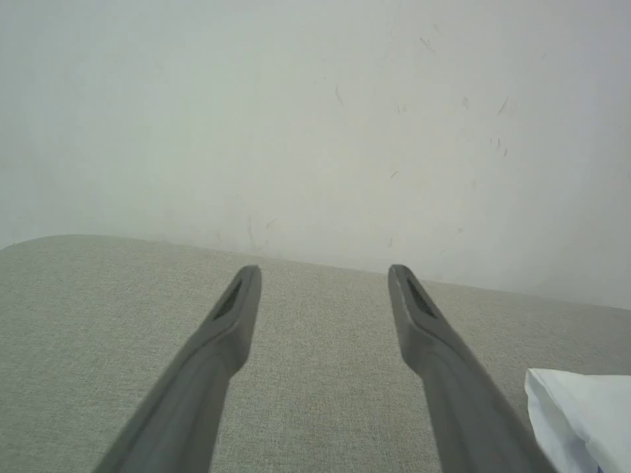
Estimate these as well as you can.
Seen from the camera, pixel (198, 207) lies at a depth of 0.59 metres.
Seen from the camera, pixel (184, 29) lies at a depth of 0.45 metres.
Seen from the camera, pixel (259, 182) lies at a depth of 0.56 metres.
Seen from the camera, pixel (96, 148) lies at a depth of 0.53 metres.
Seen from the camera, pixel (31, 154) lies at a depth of 0.54 metres.
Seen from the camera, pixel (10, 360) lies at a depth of 0.25 metres.
